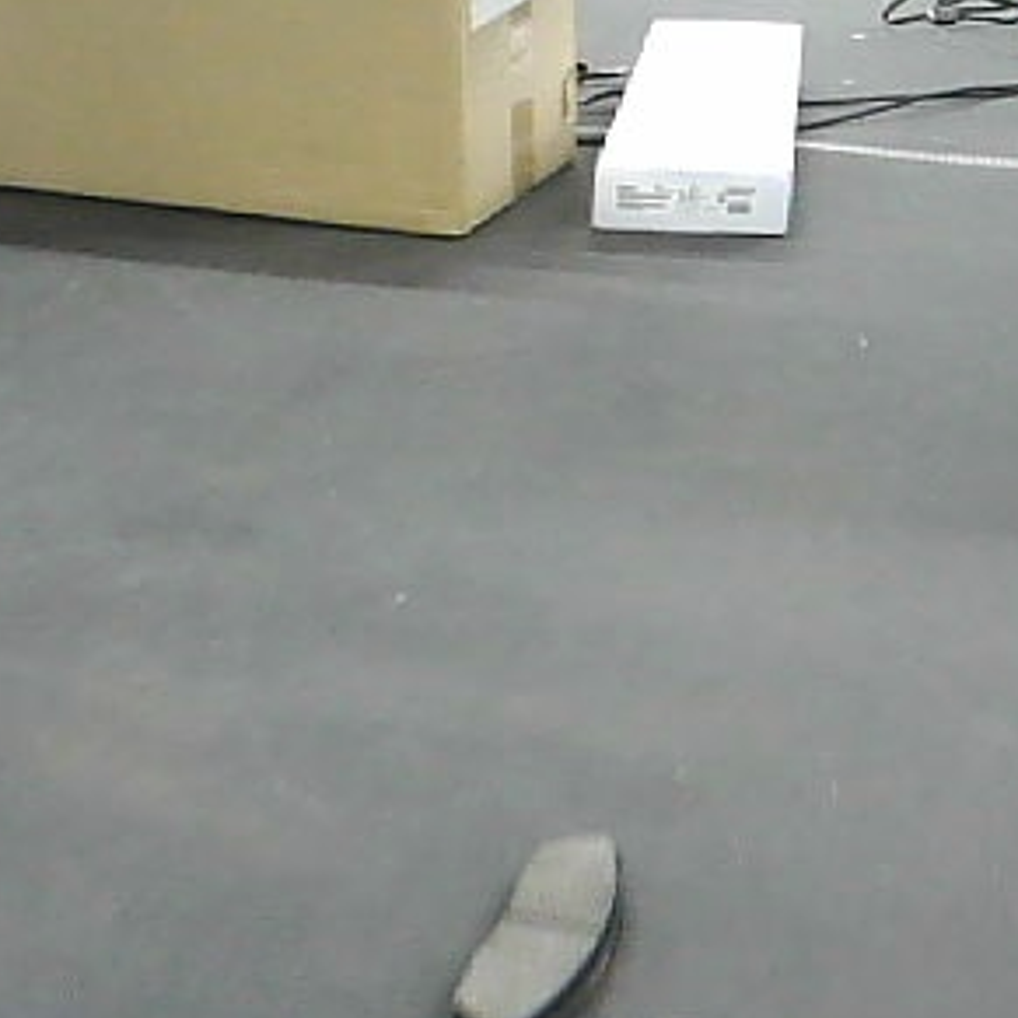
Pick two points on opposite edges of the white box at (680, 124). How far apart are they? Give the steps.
Physical span ≈ 13.4 cm
Edge pixels: (614, 122), (792, 130)
Apparent span = √((792 - 614)² + (130 - 122)²) = 178 px
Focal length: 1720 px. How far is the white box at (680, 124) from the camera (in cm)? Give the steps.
Depth = focal length × physical span / apparent span = 1720 × 13.4 / 178 = 129.5 cm
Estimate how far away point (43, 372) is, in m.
0.969
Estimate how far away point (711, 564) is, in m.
0.773
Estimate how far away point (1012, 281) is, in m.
1.148
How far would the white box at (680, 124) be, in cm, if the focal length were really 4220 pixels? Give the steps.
Depth = focal length × physical span / apparent span = 4220 × 13.4 / 178 = 317.7 cm
